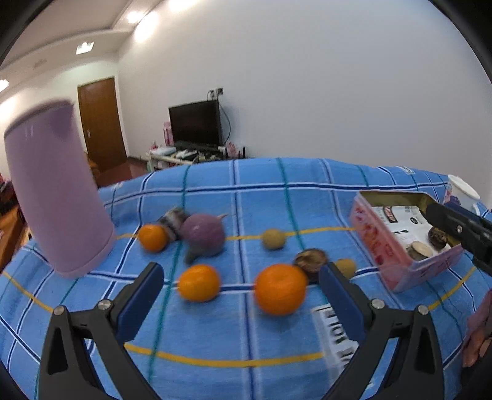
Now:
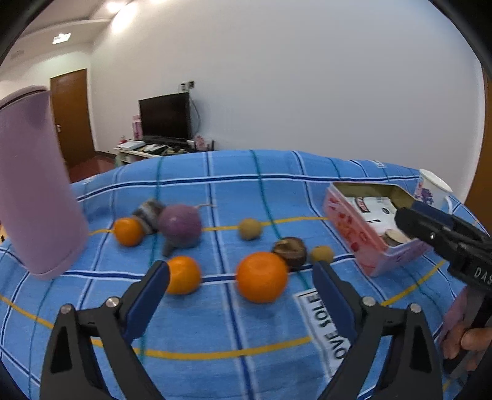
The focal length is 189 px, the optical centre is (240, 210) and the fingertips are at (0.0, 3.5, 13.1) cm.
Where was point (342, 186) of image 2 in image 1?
[370, 194]
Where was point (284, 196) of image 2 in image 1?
[311, 206]
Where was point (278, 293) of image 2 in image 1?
[295, 306]
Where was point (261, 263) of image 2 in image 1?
[280, 275]
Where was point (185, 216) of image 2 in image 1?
[208, 225]
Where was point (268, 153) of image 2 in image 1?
[295, 161]
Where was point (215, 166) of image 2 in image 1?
[241, 174]
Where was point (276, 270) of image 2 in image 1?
[295, 282]
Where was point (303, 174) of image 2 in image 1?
[329, 182]
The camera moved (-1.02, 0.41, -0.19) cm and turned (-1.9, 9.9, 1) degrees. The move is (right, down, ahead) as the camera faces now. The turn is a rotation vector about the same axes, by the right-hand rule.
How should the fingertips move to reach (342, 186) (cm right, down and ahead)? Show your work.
In image 1: (370, 194)
Lens distortion: too large to triangulate
Estimated depth ≈ 27.8 cm
Right of the camera ≈ 16.8 cm
Down from the camera ≈ -4.1 cm
From the fingertips = (right, down, depth) − fingertips = (16.8, -4.1, 27.8) − (0.0, 3.5, 13.1) = (16.8, -7.6, 14.7) cm
If I closed now, would that point be between the fingertips? no
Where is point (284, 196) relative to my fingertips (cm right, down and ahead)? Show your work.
In image 1: (311, 206)
Lens distortion: small
Corrected for the turn = (311, 206) rotated by (1.9, -9.9, -1) degrees = (276, 199)
Parallax in x = 276 − 284 = -8 px, too small to triangulate
Estimated depth ≈ 28.9 cm
Right of the camera ≈ 6.9 cm
Down from the camera ≈ -2.2 cm
From the fingertips = (right, down, depth) − fingertips = (6.9, -2.2, 28.9) − (0.0, 3.5, 13.1) = (6.9, -5.7, 15.8) cm
If I closed now, would that point be between the fingertips? no
